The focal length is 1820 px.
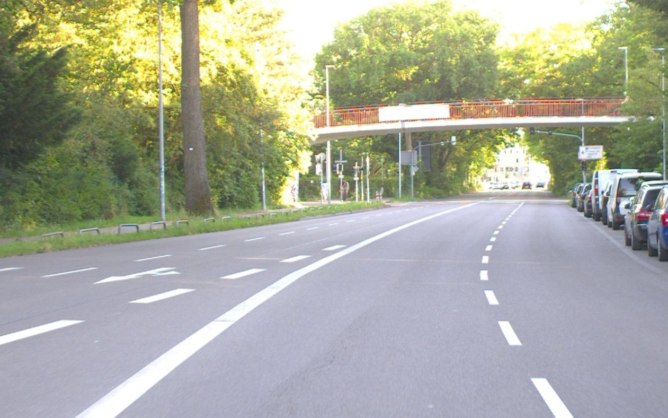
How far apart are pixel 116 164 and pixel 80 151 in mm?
5771

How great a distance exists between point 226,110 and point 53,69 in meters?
28.0

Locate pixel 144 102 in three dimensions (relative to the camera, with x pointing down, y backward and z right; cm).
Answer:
(-427, -7366, -766)

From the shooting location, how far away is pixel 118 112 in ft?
204

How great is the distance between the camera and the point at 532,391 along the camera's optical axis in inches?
531

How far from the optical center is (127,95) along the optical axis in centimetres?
6197

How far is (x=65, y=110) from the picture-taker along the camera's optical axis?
50040 mm

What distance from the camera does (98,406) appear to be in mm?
12378

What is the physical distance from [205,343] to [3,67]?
34019 mm

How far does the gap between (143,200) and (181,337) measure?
2107 inches

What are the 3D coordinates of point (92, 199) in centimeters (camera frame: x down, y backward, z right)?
(-32, -6203, -821)

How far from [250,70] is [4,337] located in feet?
201

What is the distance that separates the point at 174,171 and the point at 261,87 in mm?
5850

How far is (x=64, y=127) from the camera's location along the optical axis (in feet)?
164

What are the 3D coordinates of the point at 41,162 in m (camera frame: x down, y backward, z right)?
(-1.33, -53.09, -8.51)

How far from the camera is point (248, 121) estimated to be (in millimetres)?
79006

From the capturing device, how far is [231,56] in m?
78.2

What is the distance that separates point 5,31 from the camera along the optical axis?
49.0m
